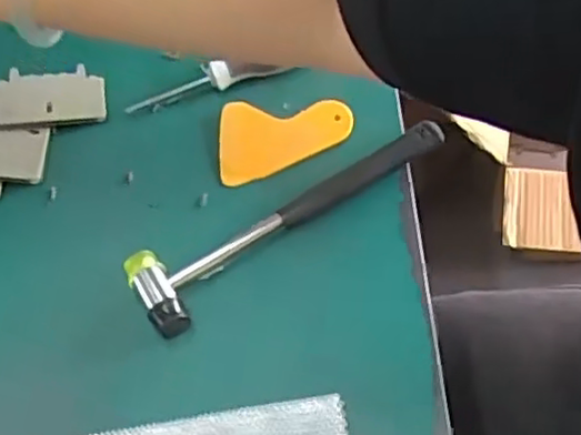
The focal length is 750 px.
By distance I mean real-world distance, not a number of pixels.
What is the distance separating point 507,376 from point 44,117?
0.444 metres

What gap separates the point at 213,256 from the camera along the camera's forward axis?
0.520 metres

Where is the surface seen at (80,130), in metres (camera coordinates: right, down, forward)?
(-0.166, -0.069, 0.603)

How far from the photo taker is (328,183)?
0.540 metres

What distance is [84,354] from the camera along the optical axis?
52.3cm

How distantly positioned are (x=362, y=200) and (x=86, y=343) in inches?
8.65

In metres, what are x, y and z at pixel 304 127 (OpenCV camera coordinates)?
(0.012, -0.070, 0.580)

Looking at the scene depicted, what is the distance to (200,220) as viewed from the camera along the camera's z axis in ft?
1.808

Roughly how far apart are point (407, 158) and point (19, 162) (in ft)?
0.968

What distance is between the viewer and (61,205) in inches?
22.62

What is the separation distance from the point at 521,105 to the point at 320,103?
0.247m

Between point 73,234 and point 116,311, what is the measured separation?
0.238 feet

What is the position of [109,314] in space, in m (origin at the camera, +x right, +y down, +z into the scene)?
(-0.128, 0.069, 0.535)

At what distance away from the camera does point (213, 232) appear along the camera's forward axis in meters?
0.541

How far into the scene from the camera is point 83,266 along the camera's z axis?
0.554 meters

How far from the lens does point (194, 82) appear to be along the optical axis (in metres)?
0.598

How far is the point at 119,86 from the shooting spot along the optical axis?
619 mm

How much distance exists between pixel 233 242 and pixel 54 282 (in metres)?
0.137
